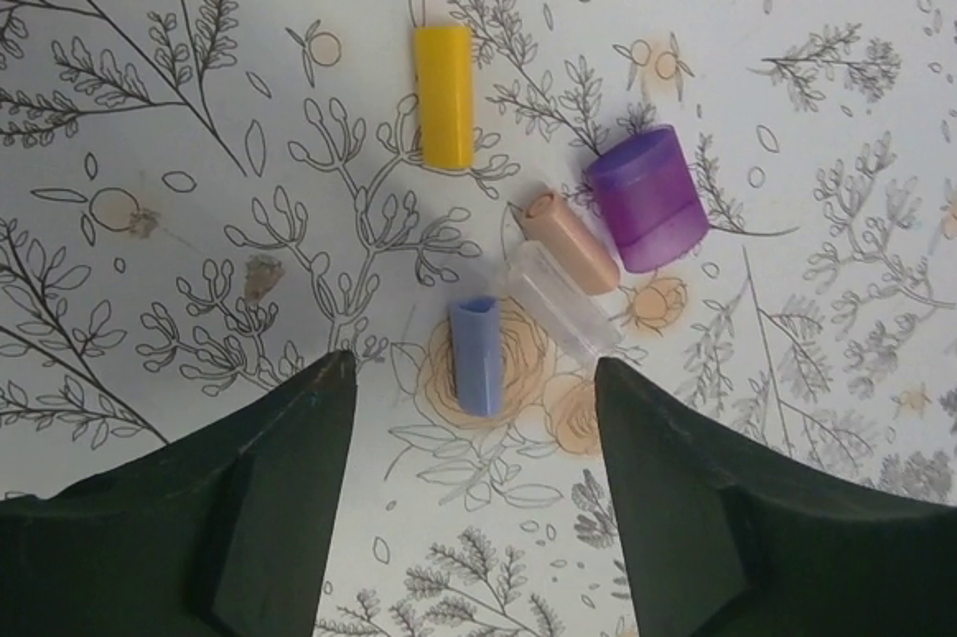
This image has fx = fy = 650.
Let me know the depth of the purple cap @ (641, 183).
about 16 cm
